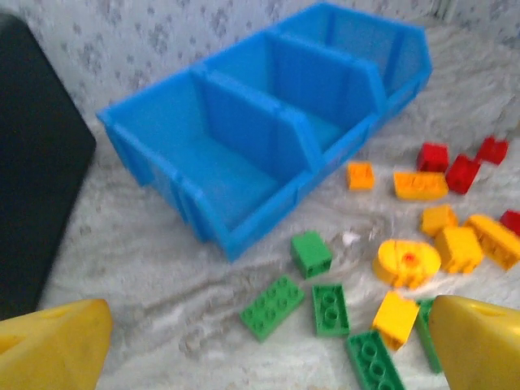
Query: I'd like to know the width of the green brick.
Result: About 35 mm.
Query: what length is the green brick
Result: 64 mm or so.
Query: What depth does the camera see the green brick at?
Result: Estimated at 323 mm.
